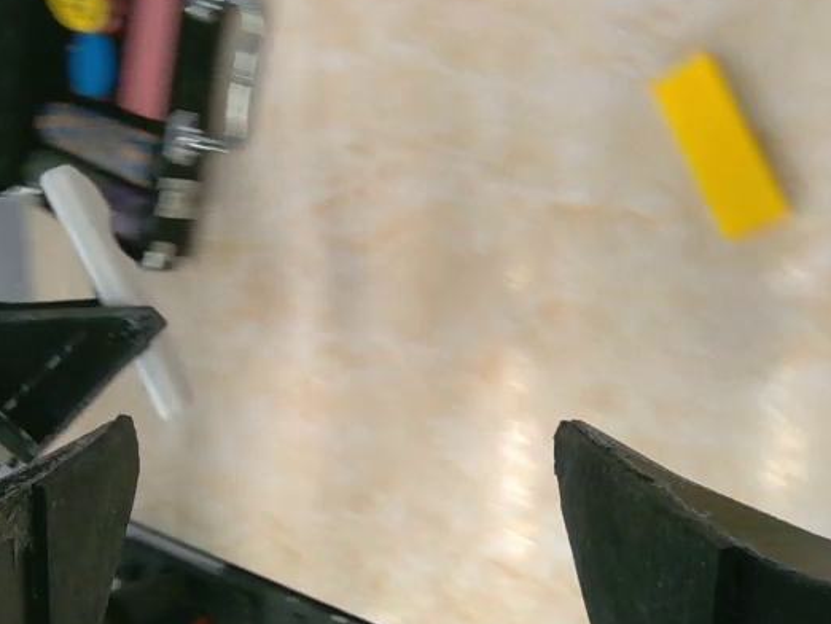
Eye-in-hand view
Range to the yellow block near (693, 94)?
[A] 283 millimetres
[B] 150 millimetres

[A] 283 millimetres

